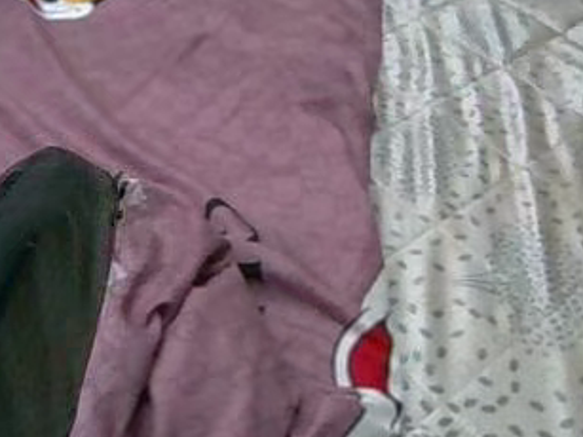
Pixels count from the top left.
camera depth of the spot at x=390, y=160:
583 mm
distance camera to the spot at x=238, y=105:
567 mm
lens-to-spot at x=500, y=415 distance:
449 mm
closest between the spot at x=506, y=417 and the spot at x=526, y=261:
The spot at x=506, y=417
farthest of the spot at x=352, y=25 and the spot at x=221, y=158:
The spot at x=352, y=25
3D distance between the spot at x=390, y=160 and the spot at x=221, y=158:
135 mm
